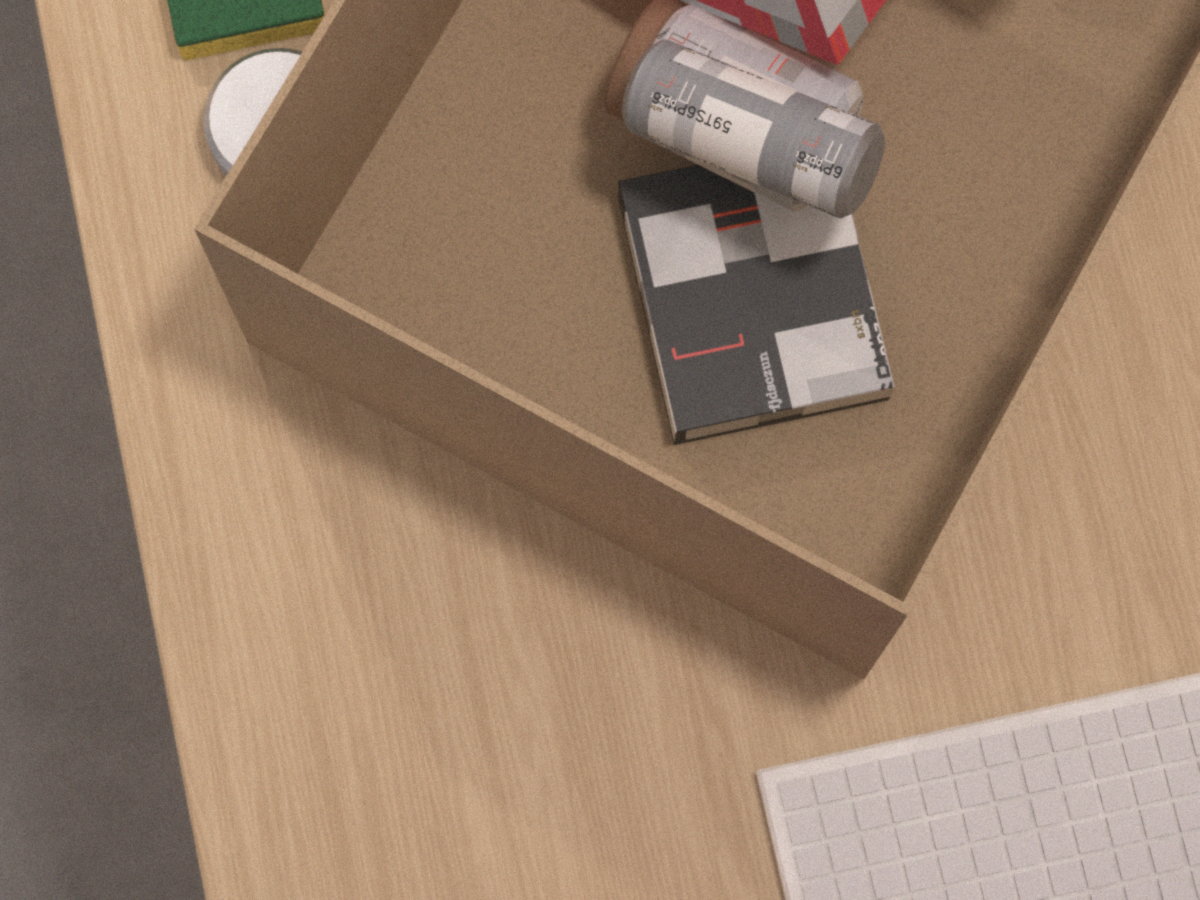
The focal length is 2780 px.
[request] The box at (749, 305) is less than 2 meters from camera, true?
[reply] yep
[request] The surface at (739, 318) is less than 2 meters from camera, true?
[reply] yep
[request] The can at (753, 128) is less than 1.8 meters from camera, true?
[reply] yep
